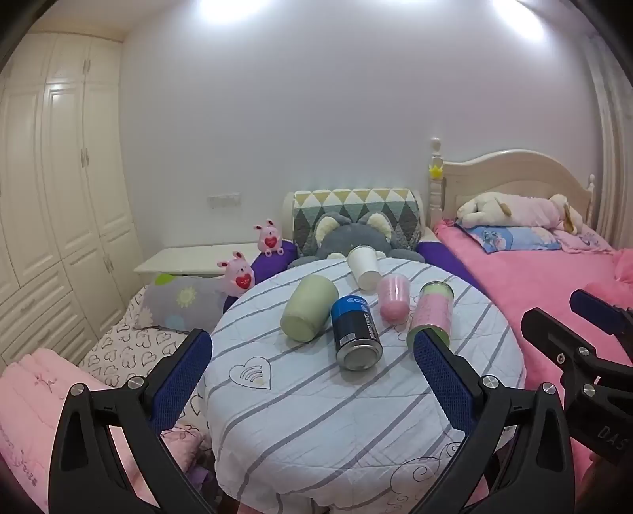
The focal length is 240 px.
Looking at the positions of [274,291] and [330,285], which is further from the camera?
[274,291]

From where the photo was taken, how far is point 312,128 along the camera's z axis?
3.968 ft

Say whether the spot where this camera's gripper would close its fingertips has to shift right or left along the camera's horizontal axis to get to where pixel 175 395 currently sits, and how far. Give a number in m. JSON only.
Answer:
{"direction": "left", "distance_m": 0.051}

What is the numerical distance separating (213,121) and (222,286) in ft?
3.60

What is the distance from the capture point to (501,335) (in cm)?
31.1

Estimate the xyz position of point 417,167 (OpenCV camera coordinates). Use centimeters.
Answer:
(60.3, -52.2, 121.4)

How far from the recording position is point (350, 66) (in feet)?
3.33

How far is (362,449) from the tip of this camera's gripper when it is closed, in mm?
195

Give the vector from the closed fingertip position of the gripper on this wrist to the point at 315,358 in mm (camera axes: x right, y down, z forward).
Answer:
(7, 113, 217)

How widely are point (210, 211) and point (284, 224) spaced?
59.6 cm

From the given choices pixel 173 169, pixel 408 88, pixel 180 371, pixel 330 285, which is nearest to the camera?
pixel 180 371

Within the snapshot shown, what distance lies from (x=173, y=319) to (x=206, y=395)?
3.004ft

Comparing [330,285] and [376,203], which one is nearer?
[330,285]

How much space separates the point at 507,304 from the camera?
0.59m

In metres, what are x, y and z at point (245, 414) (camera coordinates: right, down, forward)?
(-0.084, 0.196, 0.258)

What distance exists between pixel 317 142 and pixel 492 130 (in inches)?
43.63

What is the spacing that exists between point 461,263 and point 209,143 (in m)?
1.54

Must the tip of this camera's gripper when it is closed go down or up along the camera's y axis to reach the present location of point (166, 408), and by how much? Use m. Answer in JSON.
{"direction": "down", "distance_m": 0.018}

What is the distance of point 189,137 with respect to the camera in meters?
1.30

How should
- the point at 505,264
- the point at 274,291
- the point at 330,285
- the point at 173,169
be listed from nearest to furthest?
the point at 330,285 → the point at 274,291 → the point at 505,264 → the point at 173,169

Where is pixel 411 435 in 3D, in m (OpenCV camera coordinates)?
(0.114, 0.200, 0.207)

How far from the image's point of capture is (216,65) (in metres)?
1.07

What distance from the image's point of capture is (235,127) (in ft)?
4.12

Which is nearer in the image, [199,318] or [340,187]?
[199,318]

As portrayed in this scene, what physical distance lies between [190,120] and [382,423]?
1731 millimetres

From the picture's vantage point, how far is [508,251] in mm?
886

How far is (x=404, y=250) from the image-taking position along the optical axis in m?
1.07
